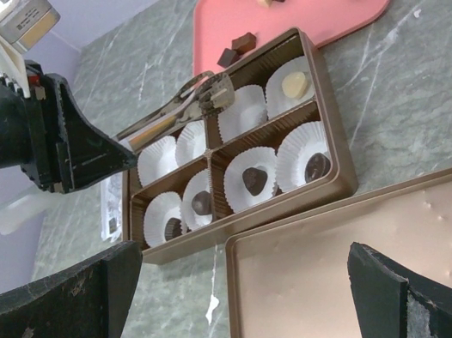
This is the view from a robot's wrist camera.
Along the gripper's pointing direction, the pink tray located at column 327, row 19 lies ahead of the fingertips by 40.2 centimeters.
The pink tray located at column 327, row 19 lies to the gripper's right.
